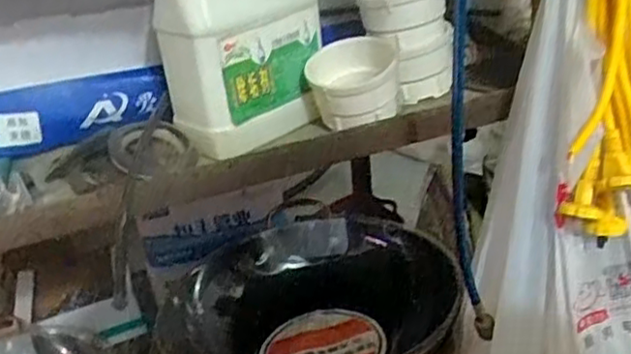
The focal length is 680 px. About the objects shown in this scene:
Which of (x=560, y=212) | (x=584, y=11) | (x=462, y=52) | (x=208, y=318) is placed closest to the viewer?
(x=584, y=11)

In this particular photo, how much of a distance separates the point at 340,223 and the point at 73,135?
40.1 centimetres

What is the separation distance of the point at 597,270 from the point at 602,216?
0.213 ft

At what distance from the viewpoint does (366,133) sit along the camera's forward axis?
58.5 centimetres

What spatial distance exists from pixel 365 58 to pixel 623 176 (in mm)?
238

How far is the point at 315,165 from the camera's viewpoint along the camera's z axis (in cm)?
61.4

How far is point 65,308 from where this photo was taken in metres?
1.18

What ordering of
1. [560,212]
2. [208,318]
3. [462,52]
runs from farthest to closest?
[208,318]
[462,52]
[560,212]

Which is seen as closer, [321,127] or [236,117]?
[236,117]

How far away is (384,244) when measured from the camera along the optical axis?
85.7cm

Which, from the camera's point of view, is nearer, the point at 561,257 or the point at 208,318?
the point at 561,257

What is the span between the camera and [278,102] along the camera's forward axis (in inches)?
23.19

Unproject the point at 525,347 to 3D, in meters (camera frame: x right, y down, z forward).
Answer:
(0.193, 0.158, 0.624)

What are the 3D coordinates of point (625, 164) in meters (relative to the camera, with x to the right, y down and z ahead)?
(0.243, -0.009, 0.529)

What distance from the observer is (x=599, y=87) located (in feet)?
1.67

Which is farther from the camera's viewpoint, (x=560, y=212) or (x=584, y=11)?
(x=560, y=212)

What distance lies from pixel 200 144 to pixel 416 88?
20.1cm

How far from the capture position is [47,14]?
2.074ft

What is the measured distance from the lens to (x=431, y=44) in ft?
1.95

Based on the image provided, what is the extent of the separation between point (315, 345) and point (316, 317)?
0.05 meters

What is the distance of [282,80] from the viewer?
0.59 meters

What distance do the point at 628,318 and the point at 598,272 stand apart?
0.05m

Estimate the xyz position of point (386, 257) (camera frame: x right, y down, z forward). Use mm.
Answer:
(91, 104, 867)
